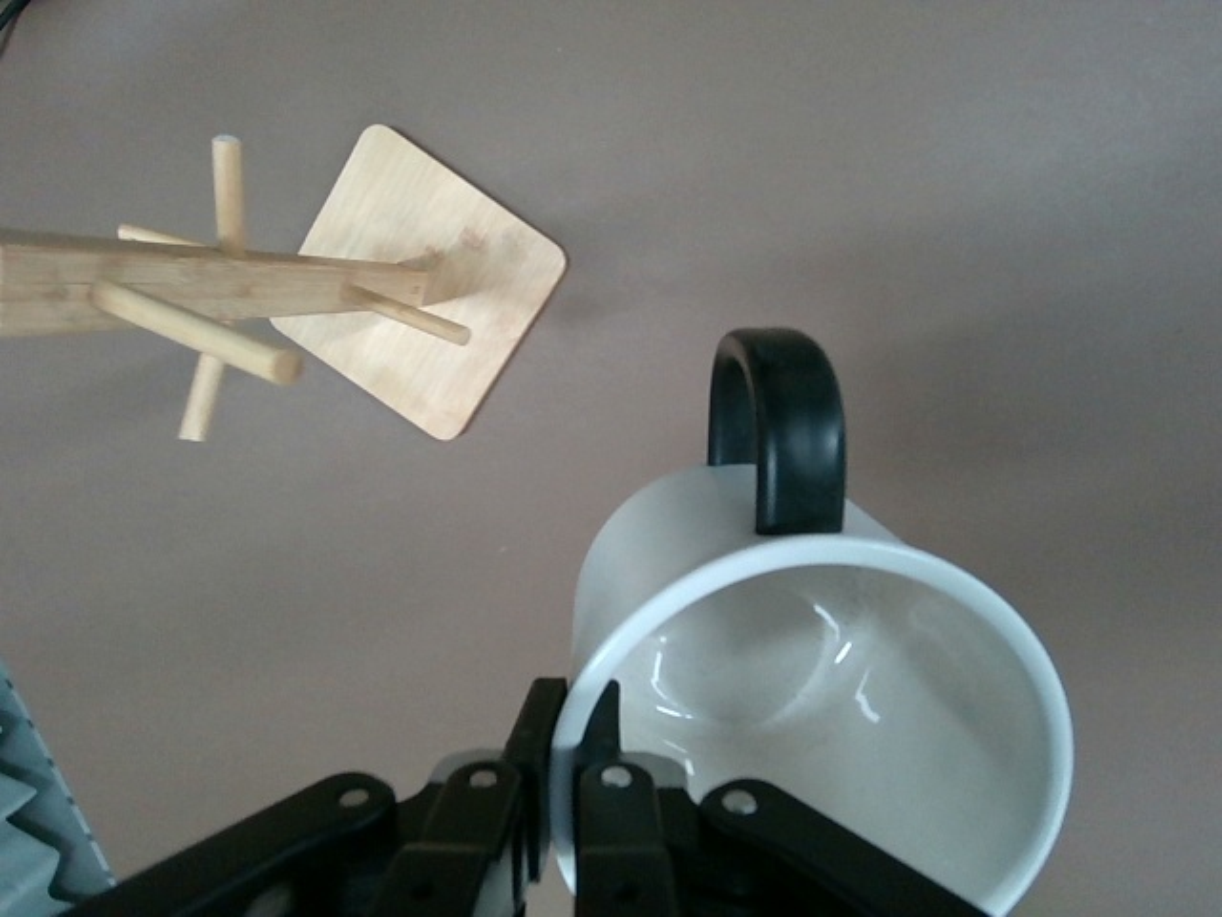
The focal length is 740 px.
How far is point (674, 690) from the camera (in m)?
0.21
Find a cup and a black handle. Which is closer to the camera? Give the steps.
Cup: pixel (783, 644), depth ≈ 20.9 cm
Black handle: pixel (774, 396), depth ≈ 12.9 cm
Depths: 12.9 < 20.9
Answer: black handle
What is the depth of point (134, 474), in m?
0.57
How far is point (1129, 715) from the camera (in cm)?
54.3
